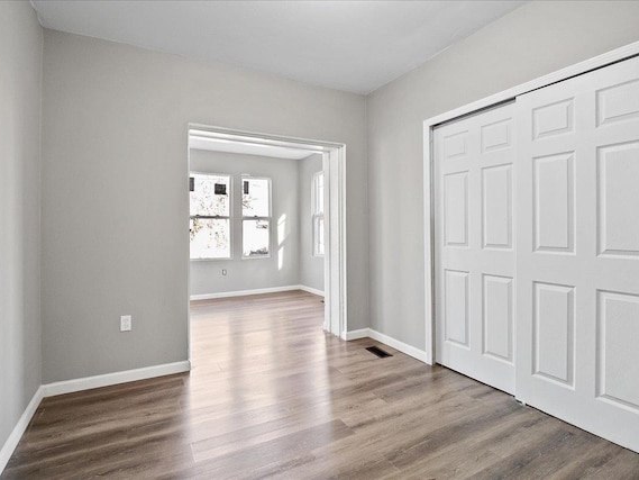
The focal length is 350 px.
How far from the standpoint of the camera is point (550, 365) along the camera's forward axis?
221cm

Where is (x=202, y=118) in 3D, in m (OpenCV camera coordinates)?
(-1.01, -1.05, 3.02)

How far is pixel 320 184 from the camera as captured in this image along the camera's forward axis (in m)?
6.79

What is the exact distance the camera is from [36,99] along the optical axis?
238 centimetres

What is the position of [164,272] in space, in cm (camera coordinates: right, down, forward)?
(-129, 27, 289)

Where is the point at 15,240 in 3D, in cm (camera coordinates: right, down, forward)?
(-173, 0, 197)

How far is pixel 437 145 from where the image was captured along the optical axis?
304cm

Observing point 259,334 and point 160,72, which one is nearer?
point 160,72

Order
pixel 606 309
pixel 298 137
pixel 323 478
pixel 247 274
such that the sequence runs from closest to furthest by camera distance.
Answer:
1. pixel 323 478
2. pixel 606 309
3. pixel 298 137
4. pixel 247 274

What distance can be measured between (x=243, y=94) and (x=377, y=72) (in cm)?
129

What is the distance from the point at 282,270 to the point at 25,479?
5.49 m

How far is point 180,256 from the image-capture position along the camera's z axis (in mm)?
2942

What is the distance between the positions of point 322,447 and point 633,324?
1.76 meters

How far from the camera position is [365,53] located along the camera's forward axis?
9.74 feet

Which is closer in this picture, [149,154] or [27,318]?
[27,318]

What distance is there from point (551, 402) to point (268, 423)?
1773mm

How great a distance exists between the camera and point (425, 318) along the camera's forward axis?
3.15 metres

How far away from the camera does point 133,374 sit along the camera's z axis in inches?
109

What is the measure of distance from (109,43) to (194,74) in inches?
25.3

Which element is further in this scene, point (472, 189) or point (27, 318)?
point (472, 189)

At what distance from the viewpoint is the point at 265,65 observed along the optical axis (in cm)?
315

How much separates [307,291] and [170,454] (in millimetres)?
5067

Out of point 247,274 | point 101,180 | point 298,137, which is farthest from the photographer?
point 247,274
